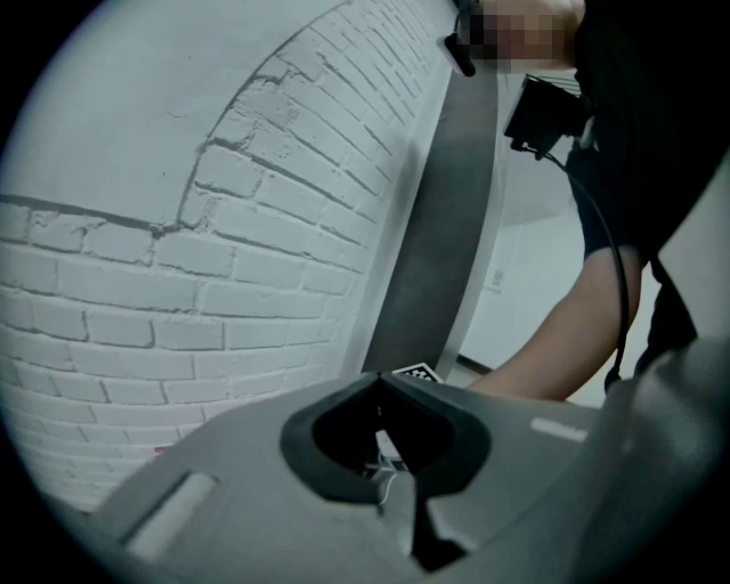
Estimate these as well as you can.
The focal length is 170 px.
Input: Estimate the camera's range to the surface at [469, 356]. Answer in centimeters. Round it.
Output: Approximately 244 centimeters.
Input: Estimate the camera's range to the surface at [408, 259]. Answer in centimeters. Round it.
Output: Approximately 45 centimeters.
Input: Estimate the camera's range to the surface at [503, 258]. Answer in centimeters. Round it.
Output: Approximately 228 centimeters.
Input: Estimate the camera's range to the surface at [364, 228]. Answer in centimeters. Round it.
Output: Approximately 40 centimeters.
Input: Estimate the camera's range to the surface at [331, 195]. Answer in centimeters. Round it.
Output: Approximately 31 centimeters.
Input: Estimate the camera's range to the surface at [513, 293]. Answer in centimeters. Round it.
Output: Approximately 213 centimeters.
